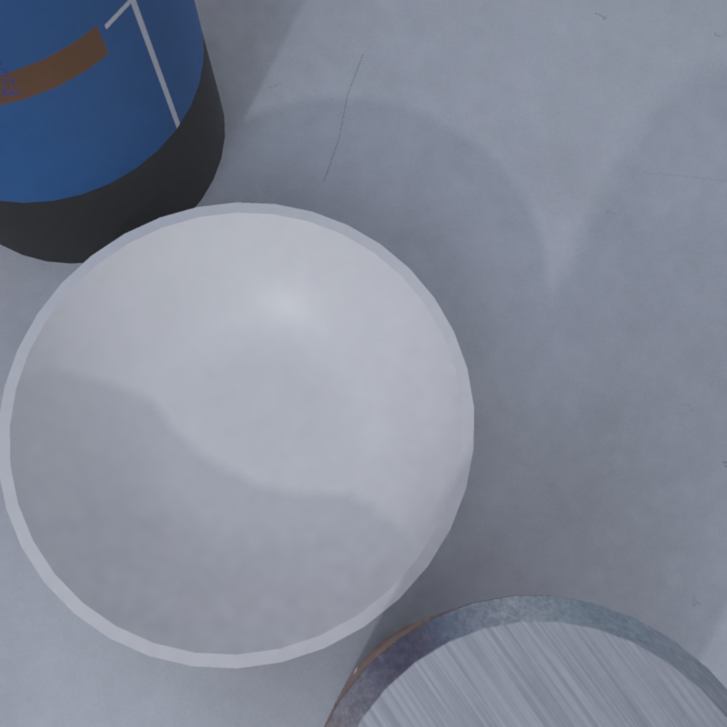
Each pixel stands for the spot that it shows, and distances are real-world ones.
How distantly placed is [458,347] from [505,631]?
10.3cm

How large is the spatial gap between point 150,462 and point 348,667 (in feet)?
0.25

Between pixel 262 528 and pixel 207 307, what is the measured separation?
0.212ft

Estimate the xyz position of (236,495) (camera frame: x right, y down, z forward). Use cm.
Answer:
(-3.5, 3.6, 24.9)

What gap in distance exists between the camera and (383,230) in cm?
27.6

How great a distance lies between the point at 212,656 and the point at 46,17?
0.14 m

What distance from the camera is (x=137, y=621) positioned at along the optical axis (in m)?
0.22

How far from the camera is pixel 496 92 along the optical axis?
0.29 metres

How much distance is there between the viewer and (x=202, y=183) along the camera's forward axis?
274 mm

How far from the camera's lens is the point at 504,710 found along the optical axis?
0.13 meters

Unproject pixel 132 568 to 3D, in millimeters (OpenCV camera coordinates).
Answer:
(-60, 53, 233)

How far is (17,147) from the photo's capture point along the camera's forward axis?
0.688 ft

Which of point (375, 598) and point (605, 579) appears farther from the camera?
point (605, 579)

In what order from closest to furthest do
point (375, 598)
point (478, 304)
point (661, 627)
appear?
point (375, 598), point (661, 627), point (478, 304)

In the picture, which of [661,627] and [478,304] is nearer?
[661,627]

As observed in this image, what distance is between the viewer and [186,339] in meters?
0.26

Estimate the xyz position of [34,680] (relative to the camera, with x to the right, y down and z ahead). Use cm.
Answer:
(-8.7, 8.4, 23.8)

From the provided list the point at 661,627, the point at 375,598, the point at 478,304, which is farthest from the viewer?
the point at 478,304

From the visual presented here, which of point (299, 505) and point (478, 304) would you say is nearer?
point (299, 505)

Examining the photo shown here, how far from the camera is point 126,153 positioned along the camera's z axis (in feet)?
0.75

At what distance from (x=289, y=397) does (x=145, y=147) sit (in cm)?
7.8

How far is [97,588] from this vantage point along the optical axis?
0.22m

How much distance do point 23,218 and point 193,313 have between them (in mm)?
52
